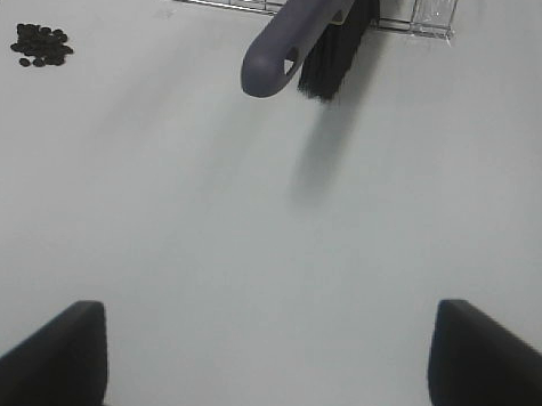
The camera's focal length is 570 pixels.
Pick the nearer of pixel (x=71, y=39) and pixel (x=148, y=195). Between pixel (x=71, y=39) and pixel (x=148, y=195), the lens is nearest to pixel (x=148, y=195).
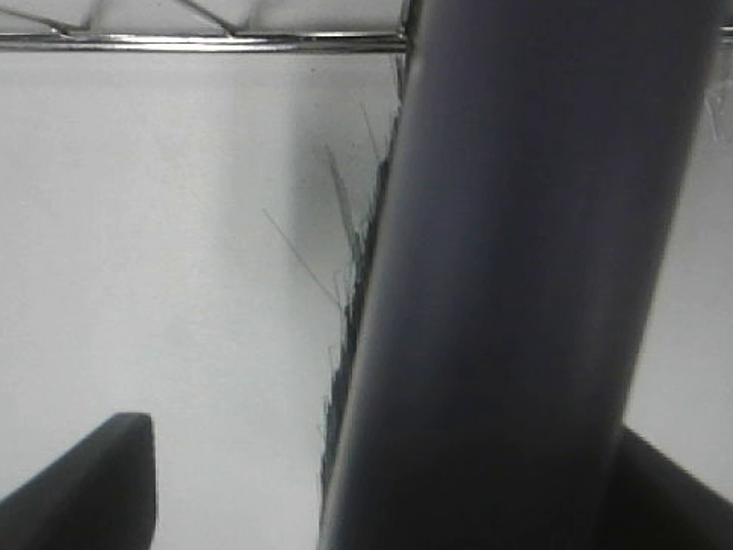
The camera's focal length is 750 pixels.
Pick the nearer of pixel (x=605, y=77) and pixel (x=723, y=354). Between pixel (x=605, y=77) and pixel (x=723, y=354), the lens is nearest to pixel (x=605, y=77).
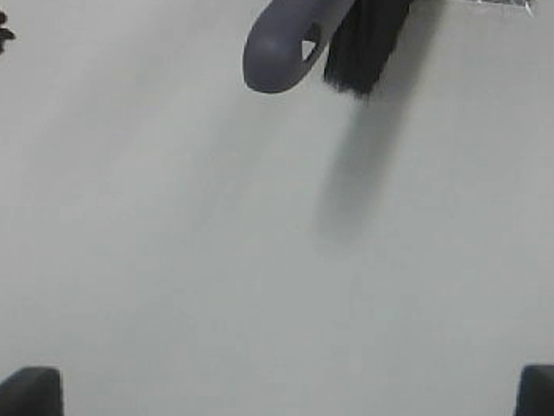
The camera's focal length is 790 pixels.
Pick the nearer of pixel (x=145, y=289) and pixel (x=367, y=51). Between pixel (x=145, y=289) and pixel (x=367, y=51), the lens is nearest to pixel (x=145, y=289).
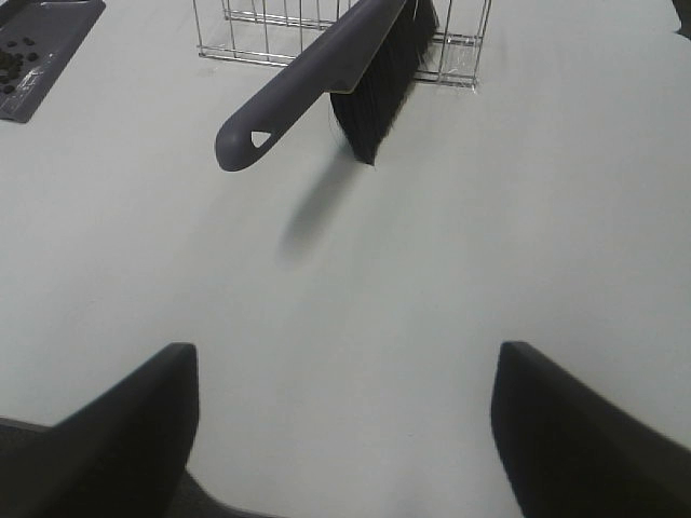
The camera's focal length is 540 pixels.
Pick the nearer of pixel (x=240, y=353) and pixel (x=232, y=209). Between pixel (x=240, y=353) and pixel (x=232, y=209), the lens is nearest to pixel (x=240, y=353).
